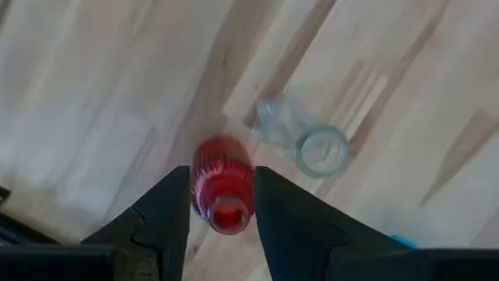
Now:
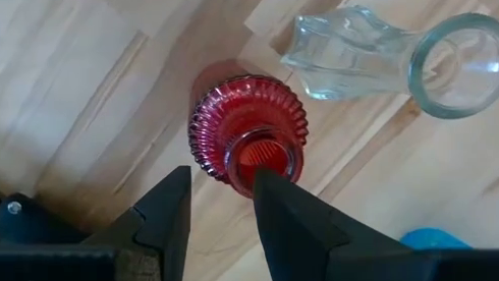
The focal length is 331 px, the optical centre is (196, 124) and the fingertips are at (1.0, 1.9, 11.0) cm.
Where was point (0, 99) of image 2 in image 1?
[63, 186]
